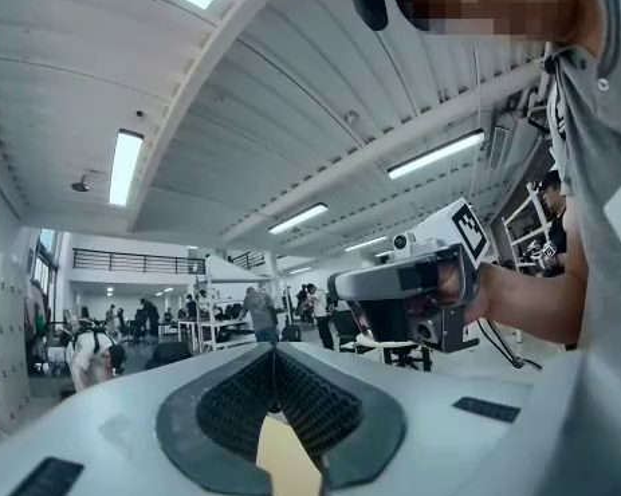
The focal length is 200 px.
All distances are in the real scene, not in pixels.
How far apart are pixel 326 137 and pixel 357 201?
209.5 centimetres

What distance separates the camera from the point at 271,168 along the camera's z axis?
8.418 feet

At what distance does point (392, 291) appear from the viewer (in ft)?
0.565

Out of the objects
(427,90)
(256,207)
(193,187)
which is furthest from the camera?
(256,207)

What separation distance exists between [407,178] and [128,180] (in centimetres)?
422.4

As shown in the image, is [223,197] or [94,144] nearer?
[94,144]

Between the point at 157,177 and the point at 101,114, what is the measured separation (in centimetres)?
111.6

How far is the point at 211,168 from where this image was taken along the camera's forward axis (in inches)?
88.29

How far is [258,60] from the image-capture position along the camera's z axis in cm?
119.3

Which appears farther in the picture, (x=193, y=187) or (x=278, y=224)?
(x=278, y=224)

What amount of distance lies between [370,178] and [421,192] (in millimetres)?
1614

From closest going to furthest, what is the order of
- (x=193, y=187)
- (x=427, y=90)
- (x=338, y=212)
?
(x=427, y=90), (x=193, y=187), (x=338, y=212)

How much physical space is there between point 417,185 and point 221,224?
407.3cm

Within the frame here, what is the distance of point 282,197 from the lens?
3.326 meters

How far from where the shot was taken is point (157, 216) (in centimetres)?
291.7

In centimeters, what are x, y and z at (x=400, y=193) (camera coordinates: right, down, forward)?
(189.9, -111.5, 412.4)

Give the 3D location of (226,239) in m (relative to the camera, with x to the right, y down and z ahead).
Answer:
(-1.896, -0.196, 4.299)

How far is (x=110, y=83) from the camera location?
2.690 feet

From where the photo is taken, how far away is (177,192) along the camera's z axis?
2.491 meters

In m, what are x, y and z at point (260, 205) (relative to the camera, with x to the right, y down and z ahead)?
(-0.872, -0.761, 3.491)

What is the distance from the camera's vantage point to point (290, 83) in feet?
4.813

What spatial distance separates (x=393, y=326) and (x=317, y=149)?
2.556 m

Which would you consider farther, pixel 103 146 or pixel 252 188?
pixel 252 188
